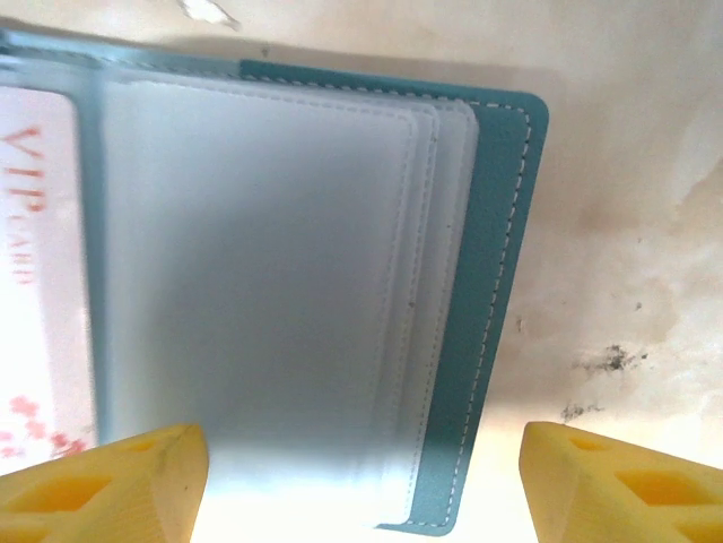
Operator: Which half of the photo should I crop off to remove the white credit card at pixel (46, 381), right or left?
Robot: left
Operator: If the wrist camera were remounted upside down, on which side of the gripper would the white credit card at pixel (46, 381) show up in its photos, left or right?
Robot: right
